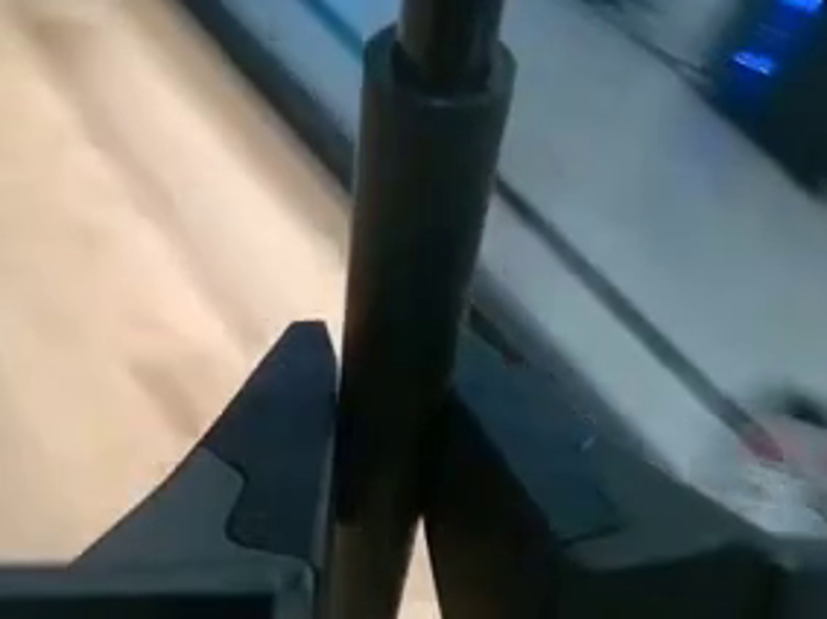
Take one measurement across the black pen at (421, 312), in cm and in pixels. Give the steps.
Real size: about 1.0 cm
Edges: (347, 308), (467, 316)
Apparent size = sqrt((467 - 347)^2 + (316 - 308)^2) = 120 px
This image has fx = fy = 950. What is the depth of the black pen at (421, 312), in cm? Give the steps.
Depth = focal length * real size / apparent size = 950 * 1.0 / 120 = 7.9 cm
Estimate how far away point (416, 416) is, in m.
0.09
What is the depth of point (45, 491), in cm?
29.3
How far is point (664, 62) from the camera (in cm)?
278.3
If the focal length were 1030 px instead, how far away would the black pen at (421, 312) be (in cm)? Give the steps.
Depth = focal length * real size / apparent size = 1030 * 1.0 / 120 = 8.6 cm
